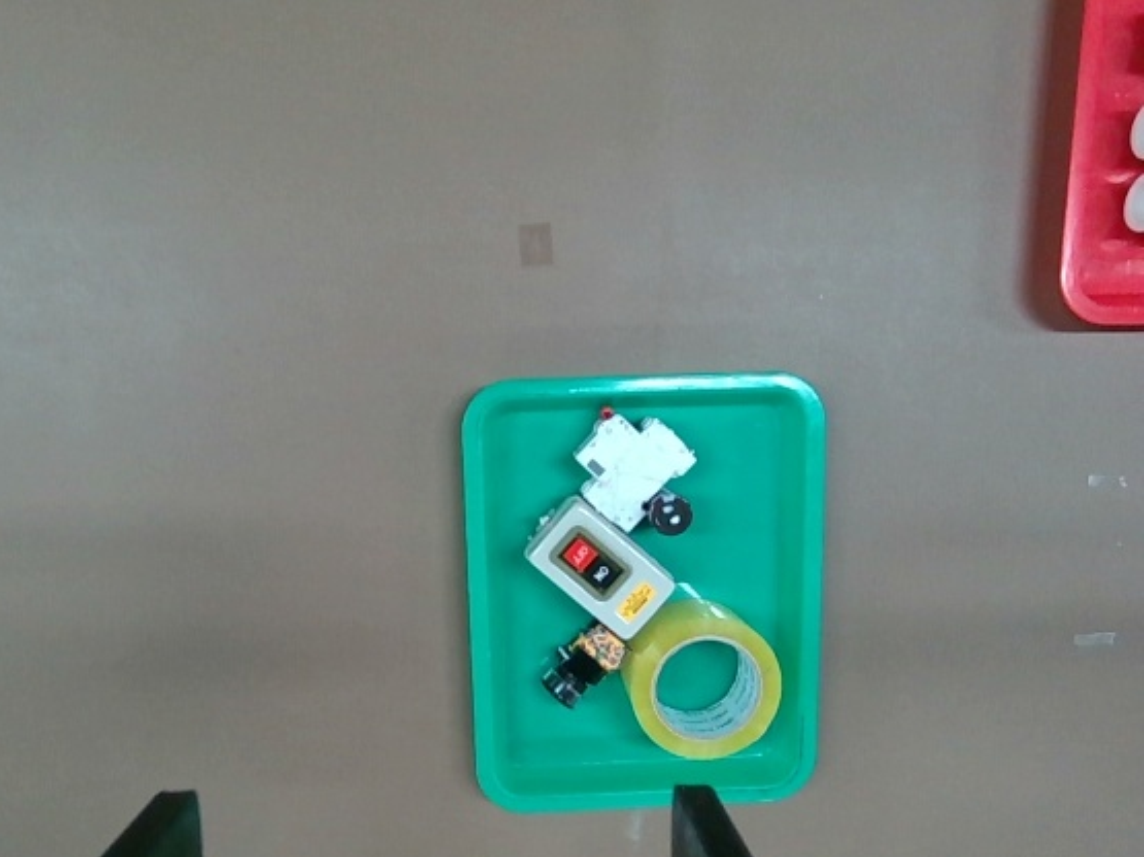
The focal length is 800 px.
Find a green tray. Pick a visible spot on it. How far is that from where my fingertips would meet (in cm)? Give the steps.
Where the fingertips would meet: pixel (440, 803), depth: about 16.4 cm
Green tray: pixel (516, 619), depth: about 62.4 cm
Ahead = object depth - fingertip depth = 62.4 - 16.4 = 46.0 cm
Right of the fingertips: about 3.0 cm
Down from the fingertips: about 3.0 cm
Total distance = sqrt(ahead^2 + right^2 + down^2) = sqrt(46.0^2 + 3.0^2 + 3.0^2) = 46.2 cm
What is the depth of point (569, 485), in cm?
60.7
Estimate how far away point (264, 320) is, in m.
0.593
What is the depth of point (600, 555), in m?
0.566
